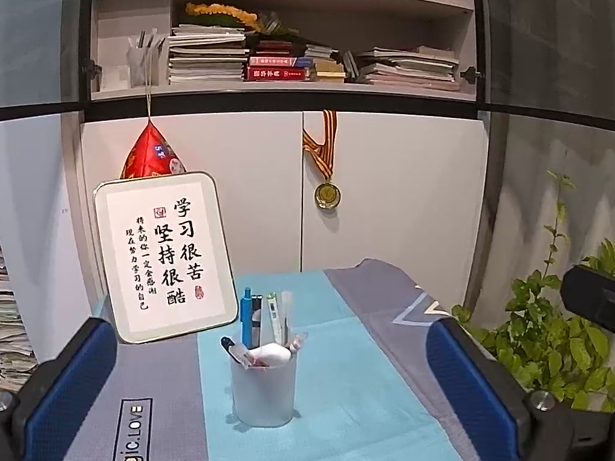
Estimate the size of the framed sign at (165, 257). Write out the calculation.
True size ≈ 24.0 cm
Edge pixels: (150, 177), (180, 334)
Apparent size = √((180 - 150)² + (334 - 177)²) = 160 px
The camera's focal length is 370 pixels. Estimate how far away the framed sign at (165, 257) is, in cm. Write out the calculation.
Depth = focal length × true size / apparent size = 370 × 24.0 / 160 = 55.5 cm
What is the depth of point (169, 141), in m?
0.796
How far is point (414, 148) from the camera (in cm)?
88.4
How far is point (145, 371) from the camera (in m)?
0.438
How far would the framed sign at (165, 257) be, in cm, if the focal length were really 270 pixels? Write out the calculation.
Depth = focal length × true size / apparent size = 270 × 24.0 / 160 = 40.5 cm
